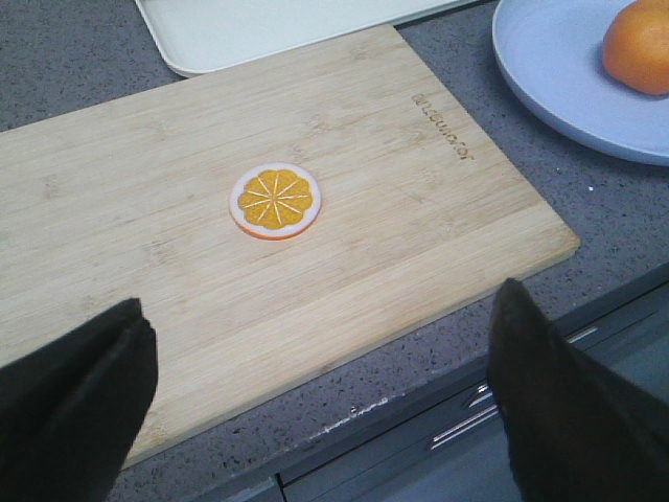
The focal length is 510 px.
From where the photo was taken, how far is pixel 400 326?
27.8 cm

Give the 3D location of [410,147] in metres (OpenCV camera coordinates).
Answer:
(0.051, -0.055, 0.351)

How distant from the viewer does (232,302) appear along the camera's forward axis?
283 mm

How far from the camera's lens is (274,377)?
0.859 feet

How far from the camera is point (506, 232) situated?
1.027 feet

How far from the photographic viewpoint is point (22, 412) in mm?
67

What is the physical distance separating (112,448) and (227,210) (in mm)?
236

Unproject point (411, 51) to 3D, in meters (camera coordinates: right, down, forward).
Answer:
(0.060, -0.139, 0.408)

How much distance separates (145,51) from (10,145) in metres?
0.133

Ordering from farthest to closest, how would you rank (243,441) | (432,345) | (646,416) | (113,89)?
1. (113,89)
2. (432,345)
3. (243,441)
4. (646,416)

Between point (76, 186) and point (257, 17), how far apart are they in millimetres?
221

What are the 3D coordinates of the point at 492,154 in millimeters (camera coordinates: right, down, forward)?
(107, -50, 348)

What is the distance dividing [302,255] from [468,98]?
0.198 m

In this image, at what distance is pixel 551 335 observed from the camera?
8.8 cm

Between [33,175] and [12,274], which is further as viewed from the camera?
[33,175]

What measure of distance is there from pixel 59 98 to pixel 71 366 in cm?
37.0

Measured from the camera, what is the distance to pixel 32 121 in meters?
0.372

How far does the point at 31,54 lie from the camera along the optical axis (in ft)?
1.355

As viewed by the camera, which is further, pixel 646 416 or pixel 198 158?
pixel 198 158

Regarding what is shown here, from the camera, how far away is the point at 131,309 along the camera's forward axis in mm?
96

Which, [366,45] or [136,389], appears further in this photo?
[366,45]

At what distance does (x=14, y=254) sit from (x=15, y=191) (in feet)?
0.152

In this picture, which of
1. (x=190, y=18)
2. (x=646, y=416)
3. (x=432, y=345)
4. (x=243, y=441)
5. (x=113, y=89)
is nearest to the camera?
(x=646, y=416)
